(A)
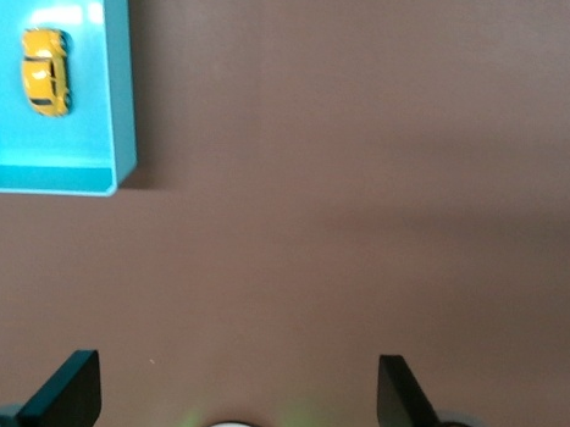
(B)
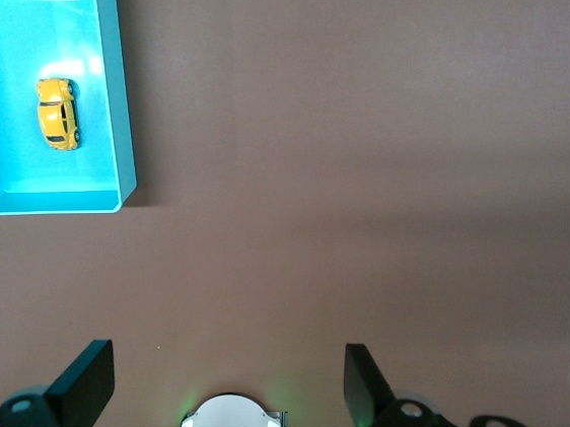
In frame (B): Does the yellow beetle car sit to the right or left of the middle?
left

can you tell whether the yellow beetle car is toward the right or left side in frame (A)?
left

